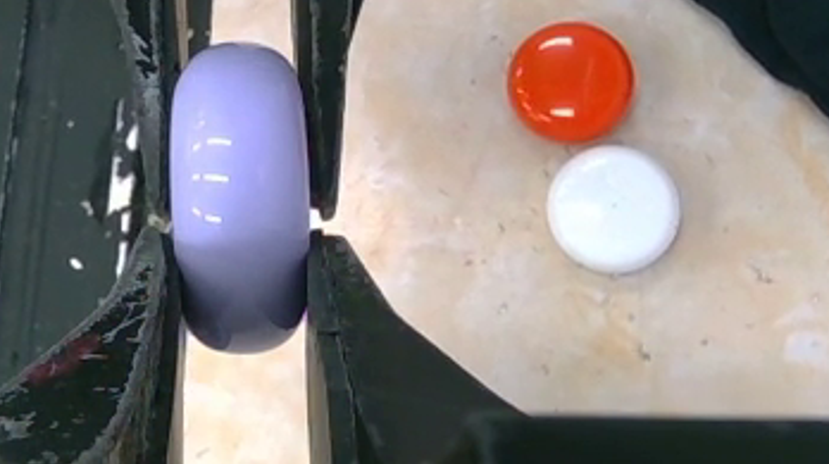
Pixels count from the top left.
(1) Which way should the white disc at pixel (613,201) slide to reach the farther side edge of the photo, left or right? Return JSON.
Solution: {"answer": "left"}
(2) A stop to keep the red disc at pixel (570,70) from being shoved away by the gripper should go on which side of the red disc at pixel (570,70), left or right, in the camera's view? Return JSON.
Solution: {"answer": "right"}
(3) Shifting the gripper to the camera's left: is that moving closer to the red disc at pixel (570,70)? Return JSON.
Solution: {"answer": "no"}
